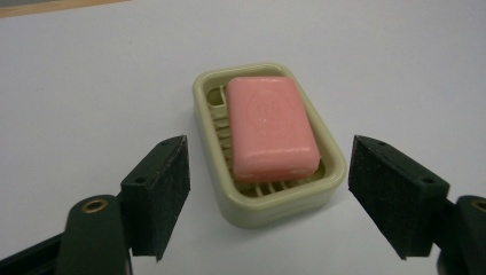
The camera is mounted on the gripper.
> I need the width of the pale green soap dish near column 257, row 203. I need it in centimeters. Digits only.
8.6
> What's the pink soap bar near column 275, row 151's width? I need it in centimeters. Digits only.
5.1
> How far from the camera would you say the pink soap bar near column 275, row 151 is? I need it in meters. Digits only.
0.152
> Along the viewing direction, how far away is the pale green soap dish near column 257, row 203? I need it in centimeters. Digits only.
14.3
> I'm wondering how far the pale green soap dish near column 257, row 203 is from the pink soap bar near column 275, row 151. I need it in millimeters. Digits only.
33
